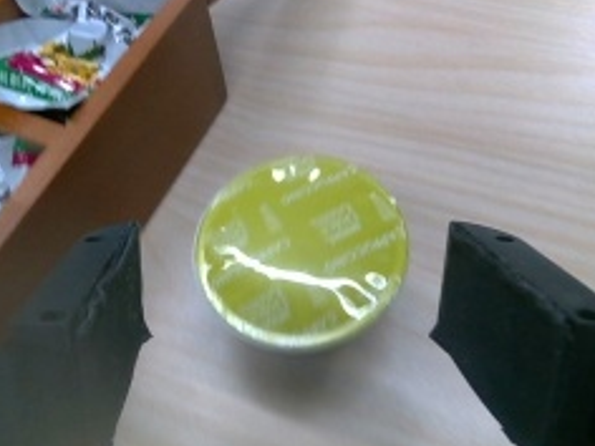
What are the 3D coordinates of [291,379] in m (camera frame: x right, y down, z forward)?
(-0.002, 0.045, 0.157)

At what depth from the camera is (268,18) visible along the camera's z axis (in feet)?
0.760

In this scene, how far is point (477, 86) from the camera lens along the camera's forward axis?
8.07 inches

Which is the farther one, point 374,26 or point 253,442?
point 374,26

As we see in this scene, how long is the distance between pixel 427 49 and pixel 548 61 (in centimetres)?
4.3

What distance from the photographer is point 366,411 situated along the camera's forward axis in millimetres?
151

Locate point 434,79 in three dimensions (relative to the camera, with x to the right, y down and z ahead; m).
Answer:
(0.050, -0.053, 0.208)

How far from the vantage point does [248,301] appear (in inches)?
5.18

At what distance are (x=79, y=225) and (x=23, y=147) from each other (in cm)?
2.6

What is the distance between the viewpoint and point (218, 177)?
193 millimetres

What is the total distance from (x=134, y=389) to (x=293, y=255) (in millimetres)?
65

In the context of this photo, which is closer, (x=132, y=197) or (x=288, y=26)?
(x=132, y=197)

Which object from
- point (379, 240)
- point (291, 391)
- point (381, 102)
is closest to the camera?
point (379, 240)

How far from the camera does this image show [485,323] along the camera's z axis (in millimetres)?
87

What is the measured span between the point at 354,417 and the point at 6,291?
9.7 centimetres

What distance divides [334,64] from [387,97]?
0.026 meters

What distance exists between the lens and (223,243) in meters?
0.139

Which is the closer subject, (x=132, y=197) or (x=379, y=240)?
(x=379, y=240)

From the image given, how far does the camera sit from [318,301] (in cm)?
13.1

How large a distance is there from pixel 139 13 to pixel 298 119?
0.218 ft

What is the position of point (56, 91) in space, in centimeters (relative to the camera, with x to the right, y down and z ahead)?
(-7.0, -3.8, 15.3)

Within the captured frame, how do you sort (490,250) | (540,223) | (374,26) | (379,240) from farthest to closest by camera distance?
1. (374,26)
2. (540,223)
3. (379,240)
4. (490,250)

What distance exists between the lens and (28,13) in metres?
0.179
